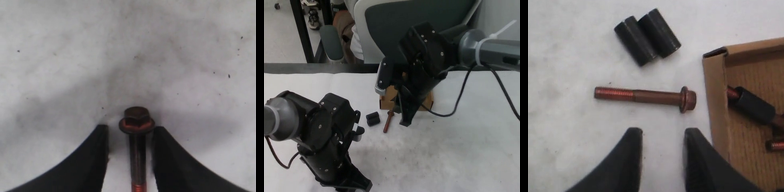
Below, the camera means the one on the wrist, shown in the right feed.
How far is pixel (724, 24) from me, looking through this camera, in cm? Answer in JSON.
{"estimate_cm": 22}
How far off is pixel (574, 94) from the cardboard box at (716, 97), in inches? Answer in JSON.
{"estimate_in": 4}
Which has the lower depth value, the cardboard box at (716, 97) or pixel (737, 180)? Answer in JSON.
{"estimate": "pixel (737, 180)"}
